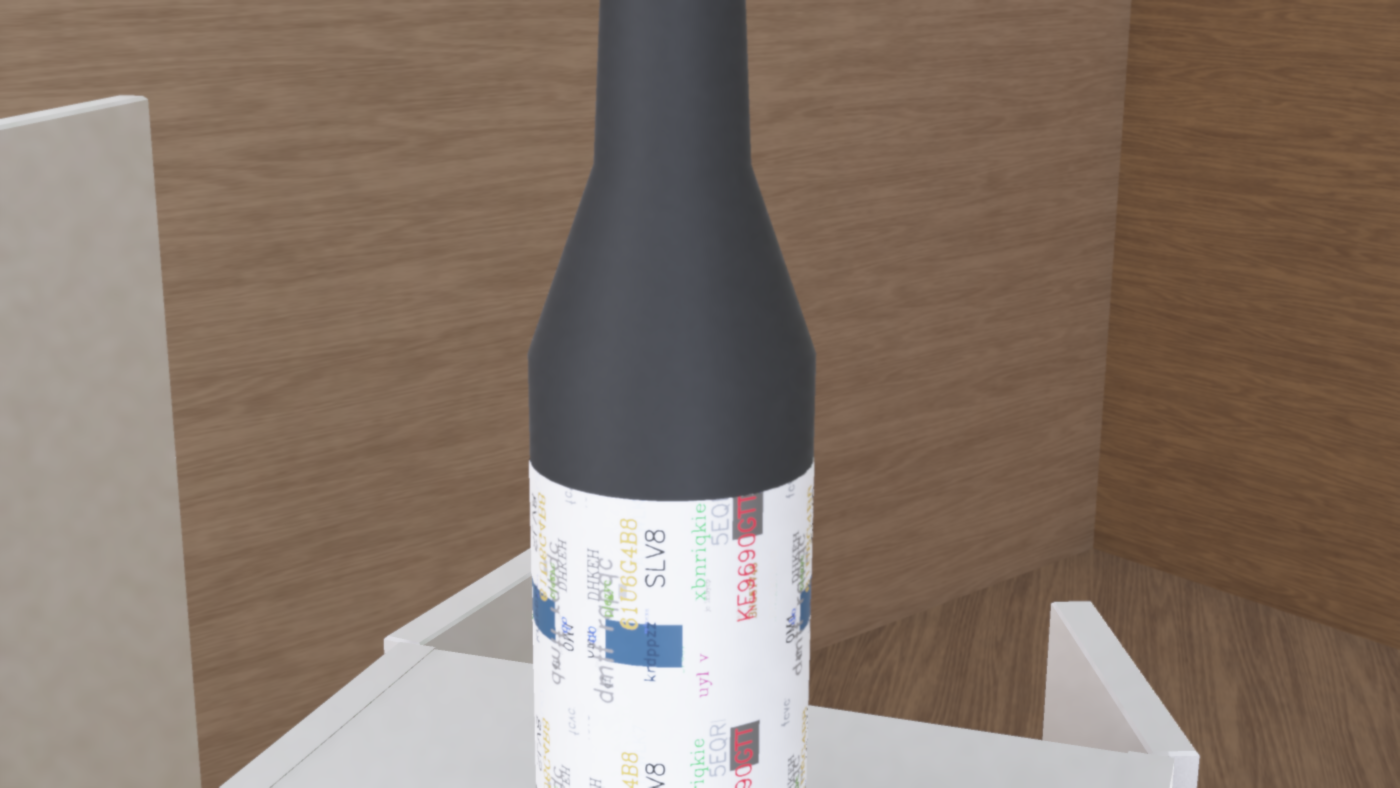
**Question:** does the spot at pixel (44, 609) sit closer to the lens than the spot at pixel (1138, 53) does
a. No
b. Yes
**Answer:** b. Yes

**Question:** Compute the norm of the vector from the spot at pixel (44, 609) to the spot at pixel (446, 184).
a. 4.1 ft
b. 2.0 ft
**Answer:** a. 4.1 ft

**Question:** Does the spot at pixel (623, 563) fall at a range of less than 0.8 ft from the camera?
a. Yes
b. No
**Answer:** b. No

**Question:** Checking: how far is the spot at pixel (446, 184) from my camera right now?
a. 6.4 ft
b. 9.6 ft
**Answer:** b. 9.6 ft

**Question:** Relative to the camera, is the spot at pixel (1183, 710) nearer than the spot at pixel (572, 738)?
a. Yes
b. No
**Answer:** b. No

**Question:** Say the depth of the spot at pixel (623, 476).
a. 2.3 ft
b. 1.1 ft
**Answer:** b. 1.1 ft

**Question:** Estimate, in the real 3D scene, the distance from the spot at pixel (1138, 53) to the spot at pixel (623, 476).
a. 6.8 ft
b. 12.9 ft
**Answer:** b. 12.9 ft

